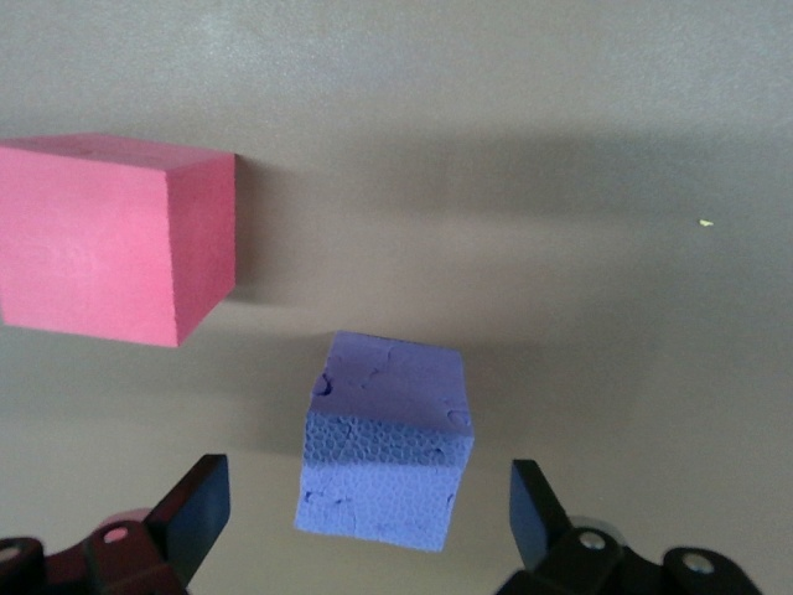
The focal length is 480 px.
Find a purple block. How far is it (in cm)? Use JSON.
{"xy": [389, 430], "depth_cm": 17.0}
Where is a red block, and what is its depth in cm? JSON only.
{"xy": [117, 226], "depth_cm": 14.6}
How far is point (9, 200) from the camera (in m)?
0.144
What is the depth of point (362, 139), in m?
0.191
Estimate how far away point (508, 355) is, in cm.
22.6
